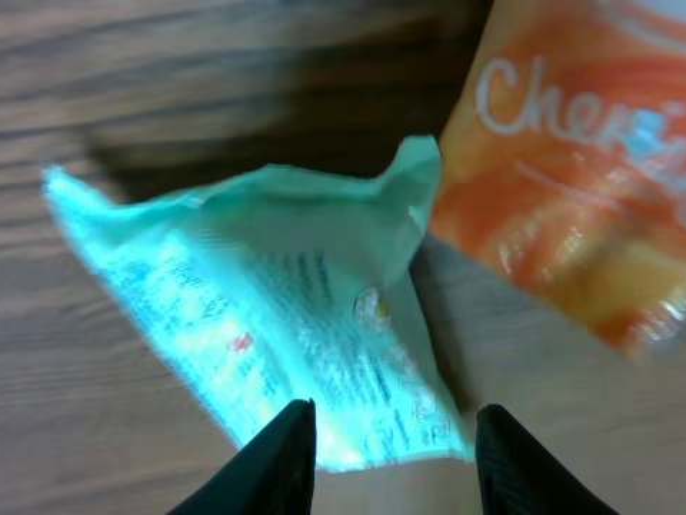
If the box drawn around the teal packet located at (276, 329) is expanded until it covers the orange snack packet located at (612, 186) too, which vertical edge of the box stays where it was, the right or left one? left
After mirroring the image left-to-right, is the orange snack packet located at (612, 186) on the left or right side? left
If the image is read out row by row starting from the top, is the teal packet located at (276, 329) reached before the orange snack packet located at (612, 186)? no
